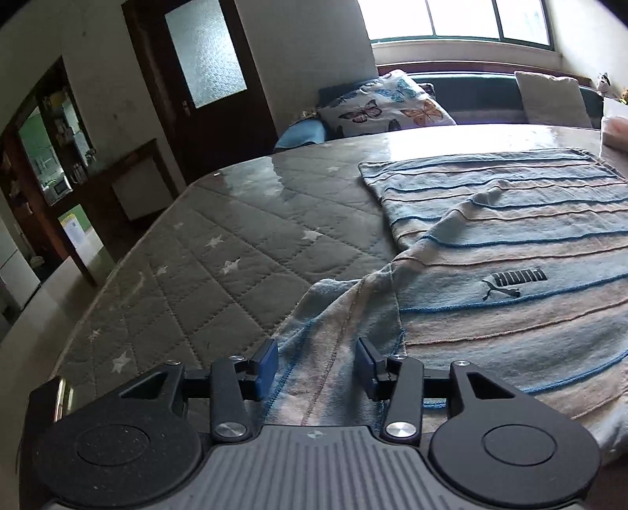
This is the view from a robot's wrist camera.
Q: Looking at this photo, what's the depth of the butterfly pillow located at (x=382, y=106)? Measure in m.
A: roughly 1.32 m
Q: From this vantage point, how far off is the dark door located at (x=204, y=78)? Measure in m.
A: roughly 1.87 m
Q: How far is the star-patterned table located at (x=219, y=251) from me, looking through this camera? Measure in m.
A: roughly 0.32 m
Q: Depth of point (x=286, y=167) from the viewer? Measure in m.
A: roughly 0.50 m
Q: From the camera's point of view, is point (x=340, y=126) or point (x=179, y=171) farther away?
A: point (x=179, y=171)
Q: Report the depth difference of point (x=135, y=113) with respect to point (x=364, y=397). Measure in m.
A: roughly 1.57 m
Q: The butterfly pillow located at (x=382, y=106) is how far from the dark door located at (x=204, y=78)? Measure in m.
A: roughly 1.56 m
